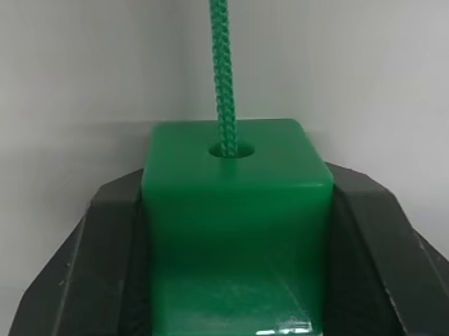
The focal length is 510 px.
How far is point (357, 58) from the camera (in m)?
0.087
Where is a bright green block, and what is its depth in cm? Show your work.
Location: (238, 225)
Edge pixels: (151, 232), (324, 228)
Apparent span = sqrt((324 - 151)**2 + (232 - 228)**2) = 173 px
True span ~ 2.6 cm
Depth = focal length * true span / apparent span = 510 * 2.6 / 173 = 7.7 cm
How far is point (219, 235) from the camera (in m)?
0.075
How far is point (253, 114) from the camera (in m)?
0.093
